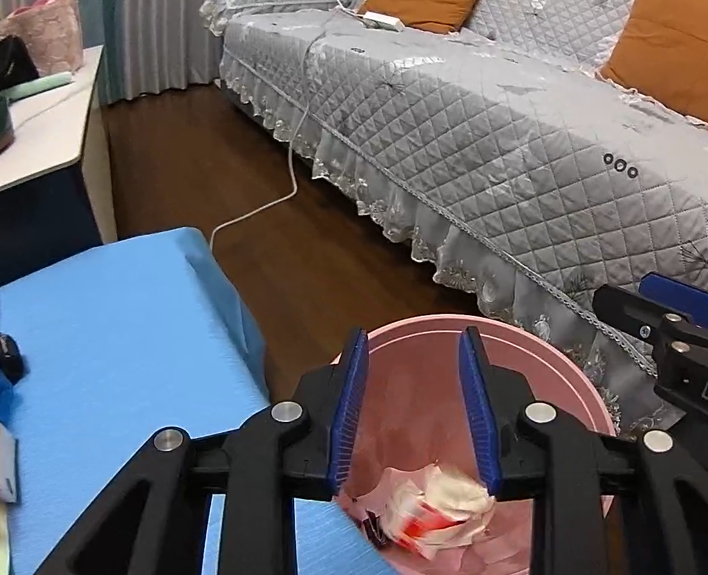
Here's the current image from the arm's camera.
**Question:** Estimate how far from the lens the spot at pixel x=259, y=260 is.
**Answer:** 867 millimetres

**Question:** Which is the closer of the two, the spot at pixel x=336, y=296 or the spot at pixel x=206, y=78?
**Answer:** the spot at pixel x=336, y=296

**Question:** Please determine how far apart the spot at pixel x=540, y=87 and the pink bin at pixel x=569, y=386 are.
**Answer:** 514 millimetres

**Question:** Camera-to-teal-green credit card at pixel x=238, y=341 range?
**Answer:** I can't find the teal-green credit card in this picture.

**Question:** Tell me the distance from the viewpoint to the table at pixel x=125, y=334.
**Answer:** 283 millimetres

